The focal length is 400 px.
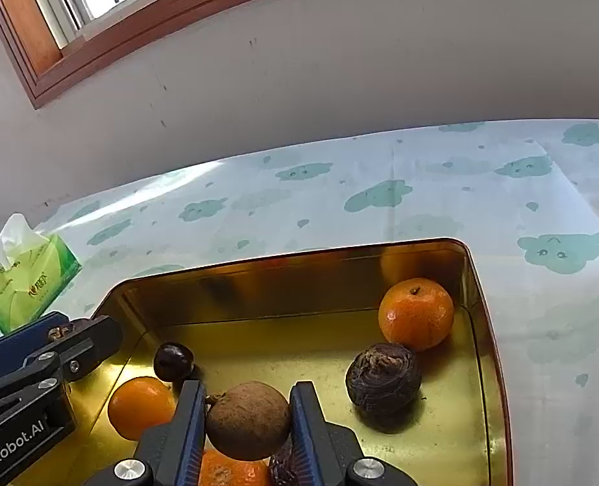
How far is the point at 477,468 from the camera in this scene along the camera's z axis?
14.4 cm

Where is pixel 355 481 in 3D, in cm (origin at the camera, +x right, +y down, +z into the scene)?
(1.3, 4.8, 7.1)

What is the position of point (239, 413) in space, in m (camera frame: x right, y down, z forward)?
(-0.016, 0.047, 0.102)

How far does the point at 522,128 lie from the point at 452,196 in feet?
0.602

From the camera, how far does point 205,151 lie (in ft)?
2.350

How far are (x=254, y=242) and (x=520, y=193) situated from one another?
0.243m

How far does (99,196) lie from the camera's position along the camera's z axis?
2.109ft

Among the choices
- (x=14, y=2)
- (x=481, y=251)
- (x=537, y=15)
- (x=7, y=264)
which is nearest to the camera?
(x=481, y=251)

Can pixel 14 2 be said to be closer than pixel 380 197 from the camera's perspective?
No

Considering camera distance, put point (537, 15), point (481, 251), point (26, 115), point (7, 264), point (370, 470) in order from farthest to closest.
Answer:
point (26, 115)
point (537, 15)
point (7, 264)
point (481, 251)
point (370, 470)

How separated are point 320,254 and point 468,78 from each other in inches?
17.36

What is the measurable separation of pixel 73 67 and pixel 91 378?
2.300 ft

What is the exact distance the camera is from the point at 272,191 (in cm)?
43.7

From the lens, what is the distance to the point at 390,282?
228mm

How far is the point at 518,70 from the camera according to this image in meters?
0.473

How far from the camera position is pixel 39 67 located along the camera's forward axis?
27.55 inches

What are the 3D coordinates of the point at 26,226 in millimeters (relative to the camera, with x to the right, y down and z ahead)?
(-294, -27, 362)

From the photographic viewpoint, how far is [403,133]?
18.46 inches

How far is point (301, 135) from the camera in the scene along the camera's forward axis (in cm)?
64.7

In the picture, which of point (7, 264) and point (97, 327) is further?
point (7, 264)

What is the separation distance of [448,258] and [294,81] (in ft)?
1.557

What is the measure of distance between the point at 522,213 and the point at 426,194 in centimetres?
9.1

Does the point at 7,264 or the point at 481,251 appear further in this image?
the point at 7,264
